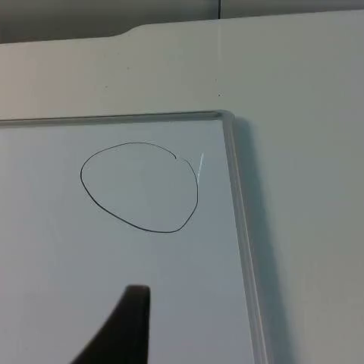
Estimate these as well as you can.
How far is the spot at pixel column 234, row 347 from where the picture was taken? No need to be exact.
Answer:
38 centimetres.
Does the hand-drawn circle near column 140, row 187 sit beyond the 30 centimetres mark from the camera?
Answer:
Yes.
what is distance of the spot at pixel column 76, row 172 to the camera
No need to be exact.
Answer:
52 centimetres.
